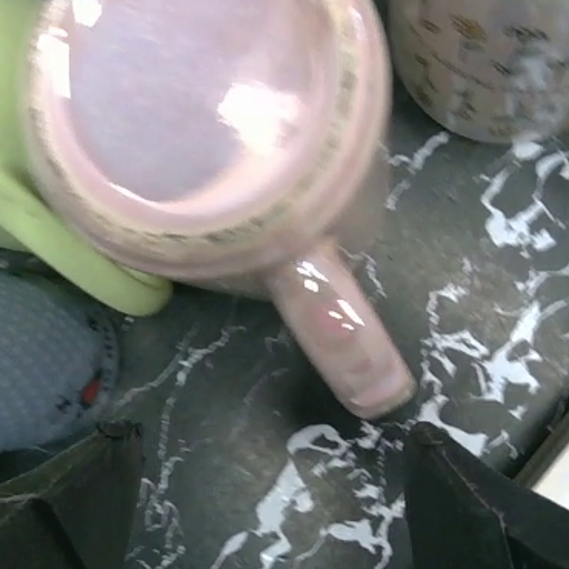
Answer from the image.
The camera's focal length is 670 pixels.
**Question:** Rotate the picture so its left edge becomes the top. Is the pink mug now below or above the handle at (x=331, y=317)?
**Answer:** above

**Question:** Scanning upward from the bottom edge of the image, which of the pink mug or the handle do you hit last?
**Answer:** the pink mug

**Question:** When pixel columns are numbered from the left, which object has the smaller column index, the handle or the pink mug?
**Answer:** the pink mug

